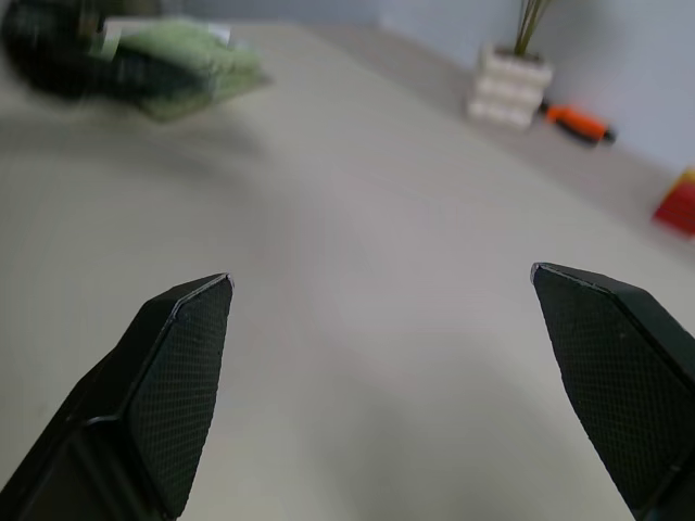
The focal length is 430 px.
Depth estimate for the spot at pixel (160, 325), please.
(A) 131 millimetres (B) 68 millimetres (C) 255 millimetres
(B) 68 millimetres
From this vantage point, how far off is the spot at pixel (171, 429)?
(A) 28 millimetres (B) 43 millimetres (C) 67 millimetres (D) 18 millimetres
(C) 67 millimetres
Compute the depth difference, the spot at pixel (352, 27) minus the spot at pixel (674, 434).
(A) 3800 millimetres (B) 2208 millimetres (C) 1283 millimetres (D) 745 millimetres
(D) 745 millimetres
Can you tell if the spot at pixel (205, 413) is more than 50 millimetres away from the camera?
(A) Yes (B) No
(A) Yes
Camera distance of the spot at pixel (203, 342)?
(A) 131 millimetres (B) 32 millimetres (C) 51 millimetres (D) 82 millimetres
(D) 82 millimetres
how far the spot at pixel (205, 413) from the spot at pixel (160, 325)
(A) 7 millimetres (B) 14 millimetres (C) 25 millimetres
(C) 25 millimetres
Please tell me the depth of the spot at pixel (216, 280) as seen from the camera.
(A) 49 millimetres (B) 89 millimetres (C) 161 millimetres
(B) 89 millimetres
Distance between the spot at pixel (216, 280) and the spot at pixel (203, 342) please
Report lengths in millimeters.
13 millimetres
